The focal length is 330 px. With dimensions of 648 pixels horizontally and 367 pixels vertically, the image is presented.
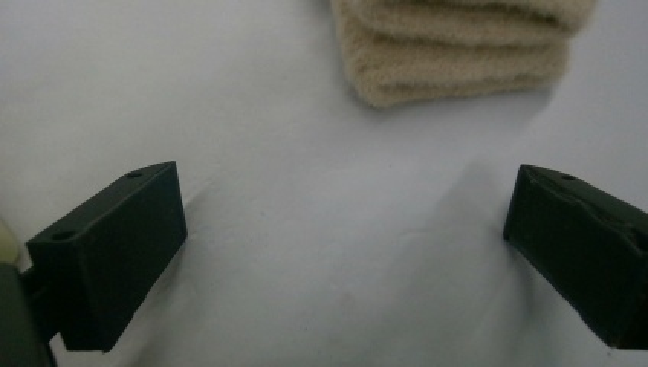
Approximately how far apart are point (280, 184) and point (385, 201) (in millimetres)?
32

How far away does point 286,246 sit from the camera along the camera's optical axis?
9.4 cm

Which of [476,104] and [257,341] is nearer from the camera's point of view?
[257,341]

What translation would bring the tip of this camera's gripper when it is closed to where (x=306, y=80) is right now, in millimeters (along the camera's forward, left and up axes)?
(6, 16, 39)

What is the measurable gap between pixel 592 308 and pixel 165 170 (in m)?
0.092

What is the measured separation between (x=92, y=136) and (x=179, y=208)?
5.1 centimetres

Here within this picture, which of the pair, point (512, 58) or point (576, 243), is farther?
point (512, 58)

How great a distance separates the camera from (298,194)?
10.1 cm

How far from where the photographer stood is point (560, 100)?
0.385ft

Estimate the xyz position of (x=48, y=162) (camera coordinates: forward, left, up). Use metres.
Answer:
(0.103, 0.087, 0.007)

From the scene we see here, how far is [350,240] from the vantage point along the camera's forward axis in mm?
96

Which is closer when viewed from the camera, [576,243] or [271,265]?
[576,243]

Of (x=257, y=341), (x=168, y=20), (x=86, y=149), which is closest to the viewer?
(x=257, y=341)

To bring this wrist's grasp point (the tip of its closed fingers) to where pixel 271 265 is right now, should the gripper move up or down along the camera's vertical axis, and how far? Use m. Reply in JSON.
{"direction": "down", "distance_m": 0.021}

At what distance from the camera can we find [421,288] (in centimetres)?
9.1

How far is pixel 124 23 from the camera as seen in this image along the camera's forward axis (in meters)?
0.126

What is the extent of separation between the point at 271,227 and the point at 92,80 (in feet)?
0.277

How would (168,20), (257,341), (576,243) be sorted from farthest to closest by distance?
1. (168,20)
2. (257,341)
3. (576,243)

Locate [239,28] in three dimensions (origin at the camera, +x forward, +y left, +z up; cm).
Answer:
(12.6, 3.3, 6.0)

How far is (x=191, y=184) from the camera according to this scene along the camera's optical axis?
101 mm

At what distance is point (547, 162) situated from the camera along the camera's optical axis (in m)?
0.107

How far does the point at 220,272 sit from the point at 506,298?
7.9cm

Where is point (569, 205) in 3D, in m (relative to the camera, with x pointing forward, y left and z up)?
(0.065, -0.048, -0.004)

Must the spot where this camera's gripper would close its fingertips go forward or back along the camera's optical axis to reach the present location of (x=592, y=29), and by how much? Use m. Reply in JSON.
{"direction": "forward", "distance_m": 0.020}

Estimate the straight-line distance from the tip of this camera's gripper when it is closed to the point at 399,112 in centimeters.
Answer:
3.1

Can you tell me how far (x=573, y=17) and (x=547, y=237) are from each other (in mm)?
61

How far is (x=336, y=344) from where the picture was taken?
85mm
